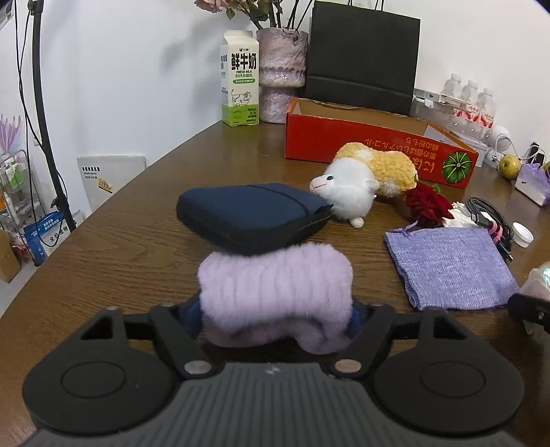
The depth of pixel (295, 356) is 13.2 centimeters.
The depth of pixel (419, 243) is 20.7 centimeters.
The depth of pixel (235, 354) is 13.1 centimeters.
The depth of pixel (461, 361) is 5.0 centimeters.
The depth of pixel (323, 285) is 11.9 centimeters.
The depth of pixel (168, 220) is 24.0 centimeters.
